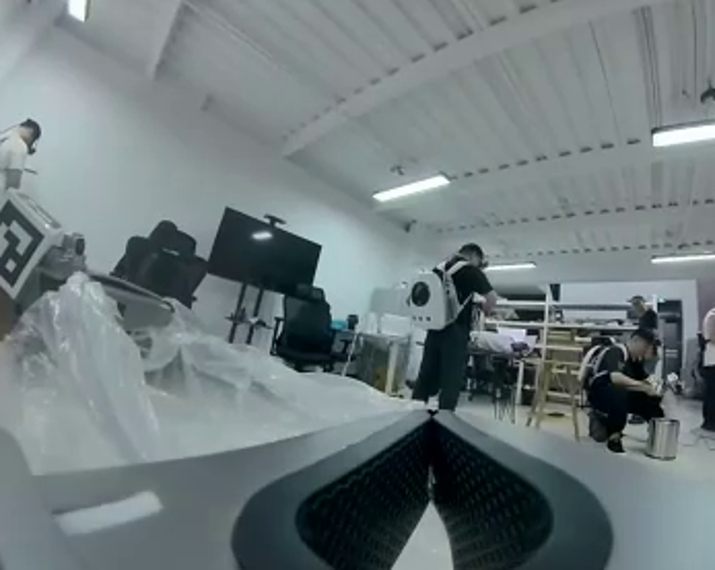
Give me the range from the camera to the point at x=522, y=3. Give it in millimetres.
1413 millimetres.

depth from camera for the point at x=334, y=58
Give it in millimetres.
2441 millimetres.

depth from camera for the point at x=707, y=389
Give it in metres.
1.989 metres.

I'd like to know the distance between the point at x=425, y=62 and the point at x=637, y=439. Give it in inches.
153.9 inches.

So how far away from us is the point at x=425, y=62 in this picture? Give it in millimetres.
2122 millimetres.

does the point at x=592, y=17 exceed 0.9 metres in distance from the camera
Yes.

